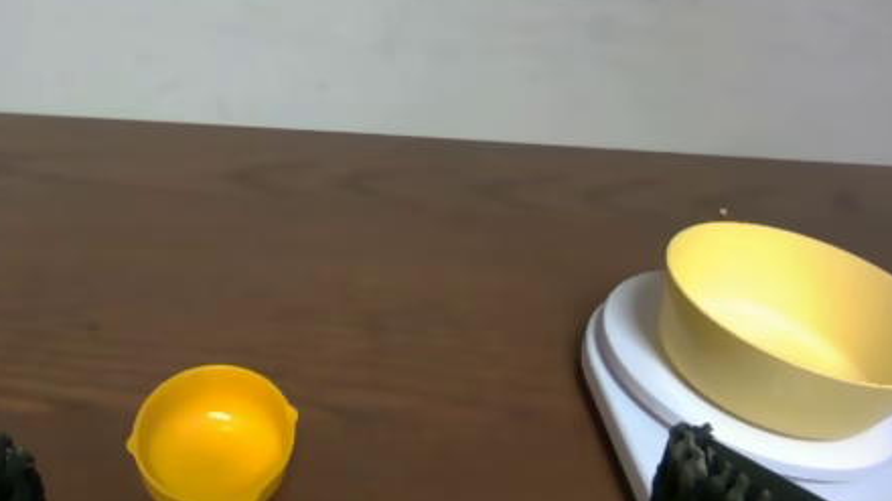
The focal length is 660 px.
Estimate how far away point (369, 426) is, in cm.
31.7
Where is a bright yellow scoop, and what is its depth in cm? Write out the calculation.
Position in the image: (209, 443)
Endpoints: (145, 477), (274, 490)
Apparent size = sqrt((274 - 145)^2 + (490 - 477)^2) = 130 px
True size ≈ 5.2 cm
Depth = focal length * true size / apparent size = 660 * 5.2 / 130 = 26.4 cm
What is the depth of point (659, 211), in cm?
53.0
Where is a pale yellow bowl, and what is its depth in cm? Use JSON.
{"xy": [803, 339], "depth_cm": 33.5}
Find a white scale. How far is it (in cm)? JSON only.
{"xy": [880, 473], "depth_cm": 28.4}
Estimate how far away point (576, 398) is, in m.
0.344
